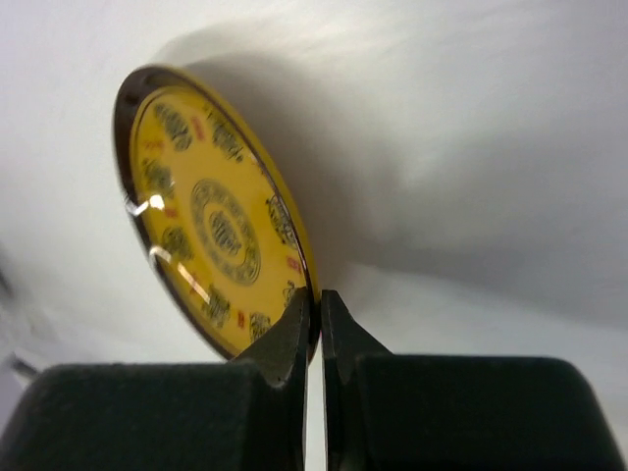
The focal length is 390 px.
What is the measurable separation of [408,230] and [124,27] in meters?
0.16

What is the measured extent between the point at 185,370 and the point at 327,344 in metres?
0.06

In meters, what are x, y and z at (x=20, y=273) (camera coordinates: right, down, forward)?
(-0.359, 0.042, 0.458)

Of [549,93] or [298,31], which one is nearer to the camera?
[549,93]

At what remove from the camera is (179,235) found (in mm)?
217

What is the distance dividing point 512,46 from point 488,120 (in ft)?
0.07

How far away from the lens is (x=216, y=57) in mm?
161

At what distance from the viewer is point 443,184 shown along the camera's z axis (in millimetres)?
134

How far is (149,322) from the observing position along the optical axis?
1.048 ft

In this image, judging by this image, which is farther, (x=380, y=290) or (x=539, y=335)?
(x=380, y=290)

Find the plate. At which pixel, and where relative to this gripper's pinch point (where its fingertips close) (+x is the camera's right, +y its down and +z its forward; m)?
(211, 250), offset (-0.055, -0.017, 0.058)

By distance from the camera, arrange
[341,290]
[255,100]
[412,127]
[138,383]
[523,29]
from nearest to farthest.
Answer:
[138,383]
[523,29]
[412,127]
[255,100]
[341,290]

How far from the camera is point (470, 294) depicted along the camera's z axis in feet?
0.48

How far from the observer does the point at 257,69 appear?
15.3 cm

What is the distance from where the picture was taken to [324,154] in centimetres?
15.5

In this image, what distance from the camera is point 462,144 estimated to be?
0.12 m

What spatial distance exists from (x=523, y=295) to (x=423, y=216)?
45mm

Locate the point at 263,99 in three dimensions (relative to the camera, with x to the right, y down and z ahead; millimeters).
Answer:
(-23, -57, 158)
